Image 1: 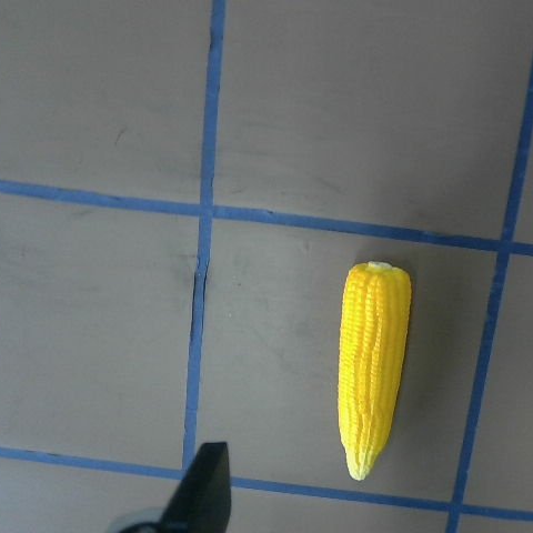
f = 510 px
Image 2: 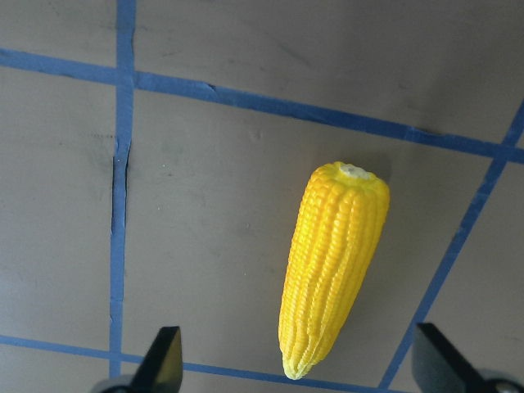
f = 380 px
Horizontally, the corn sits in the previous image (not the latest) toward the right.
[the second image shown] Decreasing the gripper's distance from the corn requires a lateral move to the right.
